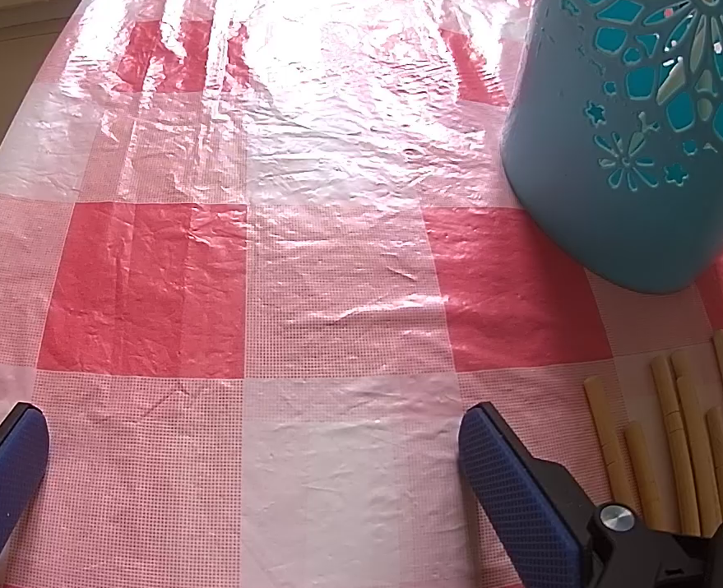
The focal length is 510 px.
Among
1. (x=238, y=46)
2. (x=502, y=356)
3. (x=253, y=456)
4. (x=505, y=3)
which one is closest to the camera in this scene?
(x=253, y=456)

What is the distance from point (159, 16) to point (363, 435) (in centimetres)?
20.5

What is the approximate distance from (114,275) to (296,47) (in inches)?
5.13

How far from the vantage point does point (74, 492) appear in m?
0.097

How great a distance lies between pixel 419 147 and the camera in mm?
176

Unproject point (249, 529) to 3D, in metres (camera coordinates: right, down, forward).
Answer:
(-0.023, 0.053, 0.103)

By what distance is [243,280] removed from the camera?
136mm

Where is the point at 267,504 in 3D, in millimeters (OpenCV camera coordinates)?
(-19, 48, 106)

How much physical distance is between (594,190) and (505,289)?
0.133 feet

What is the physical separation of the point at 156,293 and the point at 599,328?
0.133 metres

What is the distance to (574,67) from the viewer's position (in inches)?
4.77

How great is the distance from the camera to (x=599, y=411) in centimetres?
13.2

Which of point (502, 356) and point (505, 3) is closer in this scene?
point (502, 356)

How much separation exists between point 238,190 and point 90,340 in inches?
2.57

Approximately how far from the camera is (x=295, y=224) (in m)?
0.149

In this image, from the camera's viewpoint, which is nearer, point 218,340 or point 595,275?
point 218,340

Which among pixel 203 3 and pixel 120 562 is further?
pixel 203 3

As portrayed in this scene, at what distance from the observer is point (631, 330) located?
0.150 meters

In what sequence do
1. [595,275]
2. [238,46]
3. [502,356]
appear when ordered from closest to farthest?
[502,356]
[595,275]
[238,46]

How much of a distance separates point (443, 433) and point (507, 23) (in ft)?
0.742

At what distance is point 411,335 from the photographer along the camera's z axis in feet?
0.446

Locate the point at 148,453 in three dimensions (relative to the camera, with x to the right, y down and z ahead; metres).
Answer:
(-0.048, 0.038, 0.106)

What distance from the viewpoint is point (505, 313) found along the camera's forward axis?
145mm
